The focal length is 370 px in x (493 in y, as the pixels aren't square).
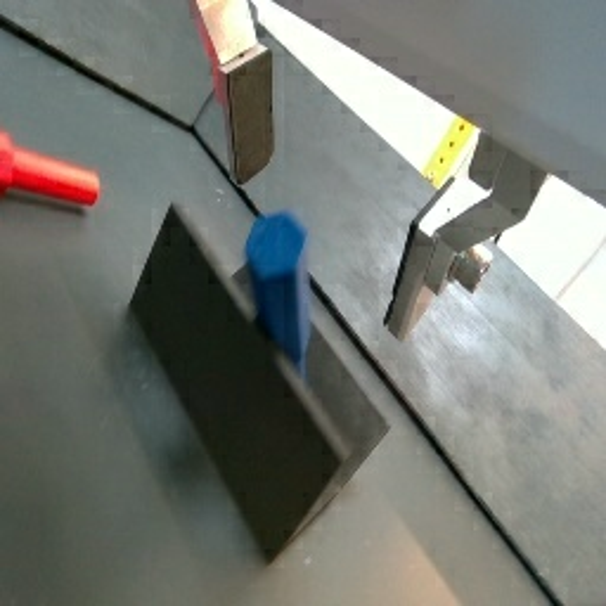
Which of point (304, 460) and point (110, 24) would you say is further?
point (110, 24)

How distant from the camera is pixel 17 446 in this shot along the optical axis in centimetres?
11.5

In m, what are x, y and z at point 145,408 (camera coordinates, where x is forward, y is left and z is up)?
(0.157, 0.064, -0.033)

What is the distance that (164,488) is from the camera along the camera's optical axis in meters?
0.14

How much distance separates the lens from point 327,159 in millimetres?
476

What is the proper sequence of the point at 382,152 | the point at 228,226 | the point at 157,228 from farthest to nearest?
the point at 382,152, the point at 228,226, the point at 157,228

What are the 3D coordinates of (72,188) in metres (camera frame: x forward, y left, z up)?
(0.204, 0.124, 0.049)

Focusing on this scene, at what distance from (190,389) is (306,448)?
6.2cm

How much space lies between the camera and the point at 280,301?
0.14m

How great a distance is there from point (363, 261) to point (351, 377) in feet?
0.70

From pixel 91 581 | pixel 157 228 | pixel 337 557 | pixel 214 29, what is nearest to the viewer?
pixel 91 581

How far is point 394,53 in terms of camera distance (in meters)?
0.07

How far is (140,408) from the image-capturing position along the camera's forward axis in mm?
156

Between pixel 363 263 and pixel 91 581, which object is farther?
pixel 363 263

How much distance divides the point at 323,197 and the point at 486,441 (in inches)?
10.40

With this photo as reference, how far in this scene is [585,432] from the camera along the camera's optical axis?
33.7 cm

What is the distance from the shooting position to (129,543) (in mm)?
118

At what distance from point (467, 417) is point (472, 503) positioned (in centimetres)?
5.7

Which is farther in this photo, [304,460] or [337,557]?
[337,557]

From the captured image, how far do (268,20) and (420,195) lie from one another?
385 millimetres

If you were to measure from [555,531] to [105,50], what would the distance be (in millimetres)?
546

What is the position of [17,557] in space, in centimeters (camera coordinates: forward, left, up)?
(9.8, 7.4, -5.0)

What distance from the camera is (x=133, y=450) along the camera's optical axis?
0.460ft
